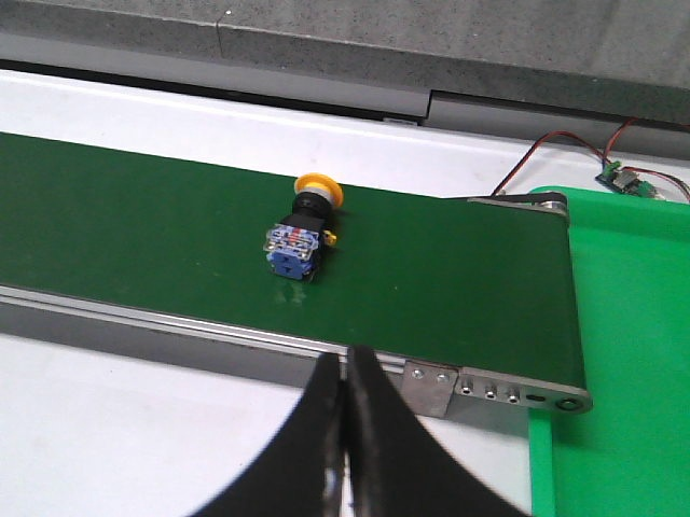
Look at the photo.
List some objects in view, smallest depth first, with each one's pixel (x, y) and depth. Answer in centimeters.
green plastic panel: [629, 456]; 35.9 cm
dark green board: [455, 282]; 37.0 cm

